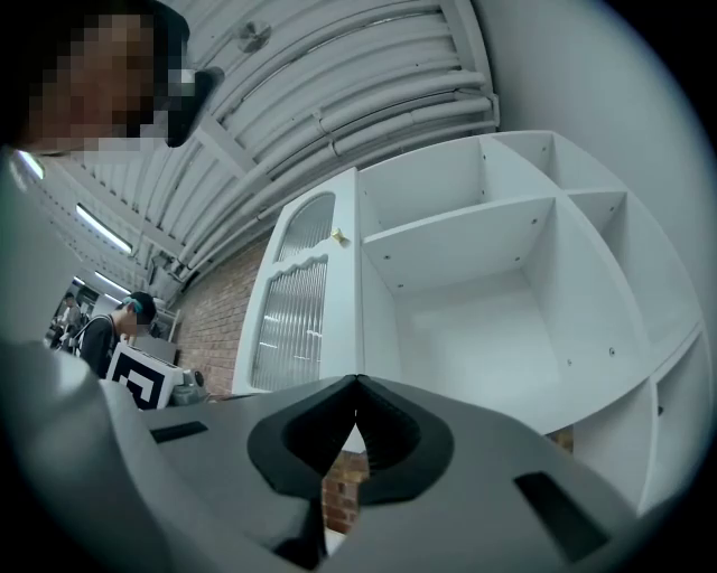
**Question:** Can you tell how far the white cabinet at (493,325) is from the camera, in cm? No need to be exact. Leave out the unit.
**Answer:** 35

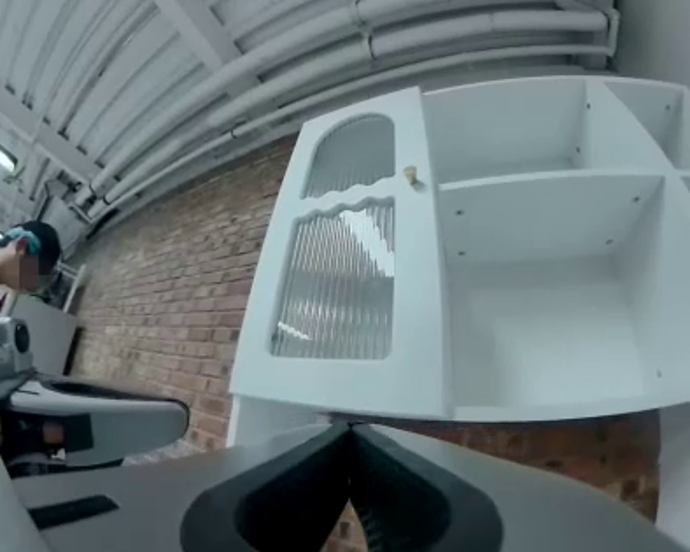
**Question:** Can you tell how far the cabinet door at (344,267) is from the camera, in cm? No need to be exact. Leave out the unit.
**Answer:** 38

